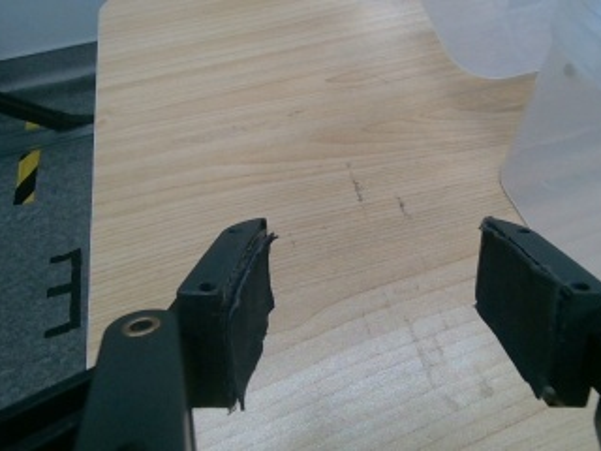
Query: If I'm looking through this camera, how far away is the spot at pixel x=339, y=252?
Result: 21.3 centimeters
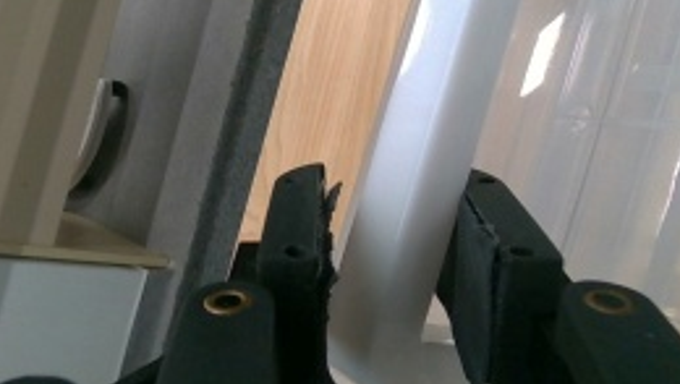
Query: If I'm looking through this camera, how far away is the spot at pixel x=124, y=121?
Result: 184.6 centimeters
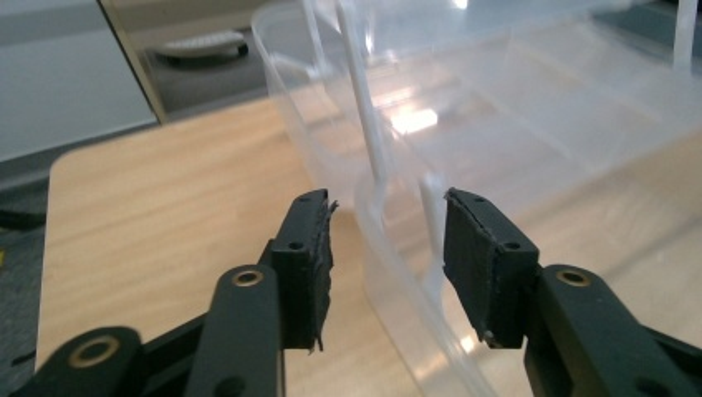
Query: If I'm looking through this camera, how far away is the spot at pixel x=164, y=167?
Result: 38.4 centimeters
